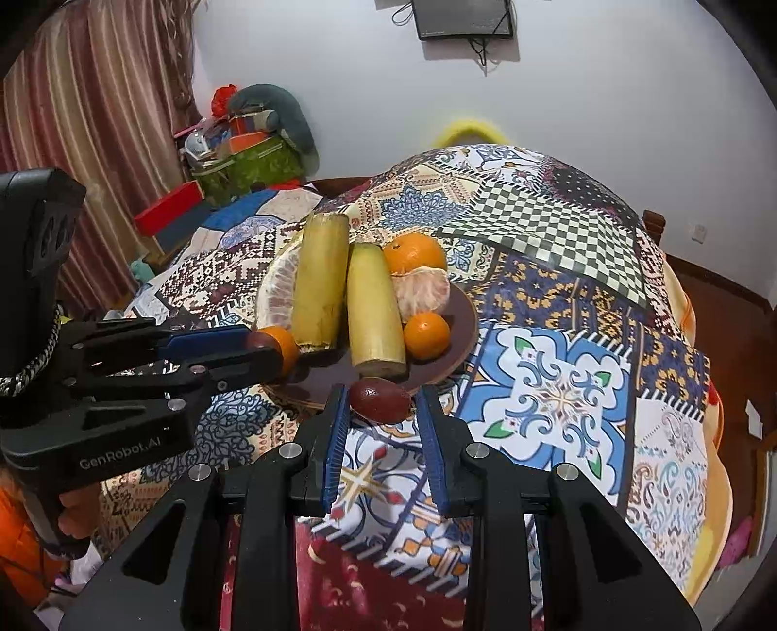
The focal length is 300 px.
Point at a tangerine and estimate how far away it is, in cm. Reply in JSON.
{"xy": [427, 331], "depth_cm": 20.0}
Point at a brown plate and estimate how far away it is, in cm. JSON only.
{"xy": [316, 371], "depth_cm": 22.2}
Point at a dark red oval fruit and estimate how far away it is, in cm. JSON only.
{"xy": [376, 399], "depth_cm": 12.0}
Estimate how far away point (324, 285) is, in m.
0.212
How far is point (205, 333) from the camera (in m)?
0.146
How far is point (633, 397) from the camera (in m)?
0.167
